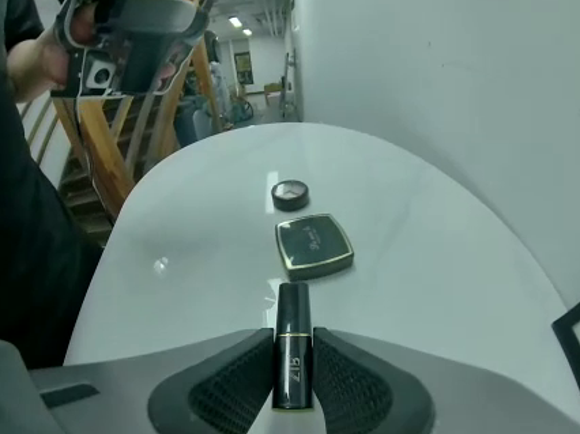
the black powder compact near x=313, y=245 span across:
6.6 centimeters
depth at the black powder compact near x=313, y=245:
18.9 centimeters
